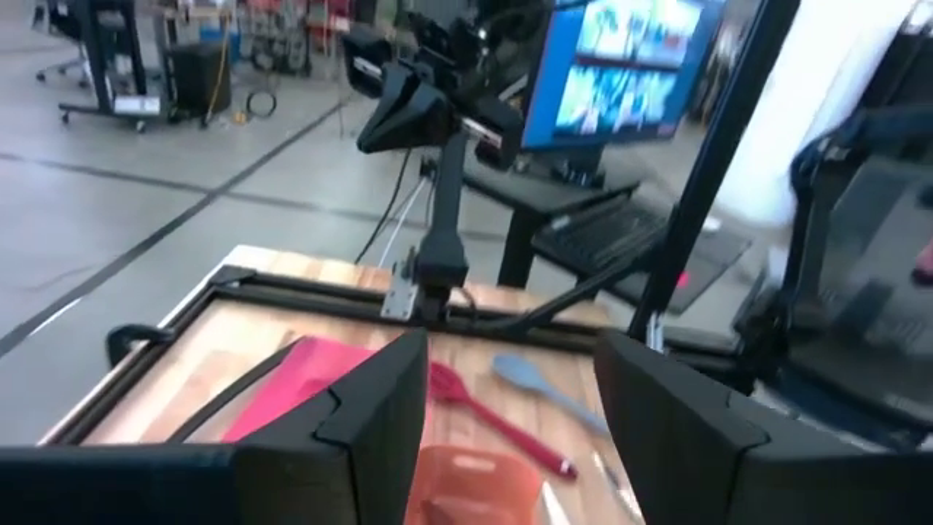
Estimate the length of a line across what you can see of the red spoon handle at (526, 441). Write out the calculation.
Actual size ≈ 17.0 cm
Edge pixels: (469, 403), (576, 476)
Size in pixels = √((576 − 469)² + (476 − 403)²) = 130 px
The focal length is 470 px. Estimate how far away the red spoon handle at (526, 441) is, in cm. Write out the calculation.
Distance = focal length × actual size / size in pixels = 470 × 17.0 / 130 = 61.5 cm
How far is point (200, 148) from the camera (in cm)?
353.4
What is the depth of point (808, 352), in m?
0.848
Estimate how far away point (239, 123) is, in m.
4.188
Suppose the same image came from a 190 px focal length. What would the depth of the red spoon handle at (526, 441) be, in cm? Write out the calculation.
Distance = focal length × actual size / size in pixels = 190 × 17.0 / 130 = 24.8 cm
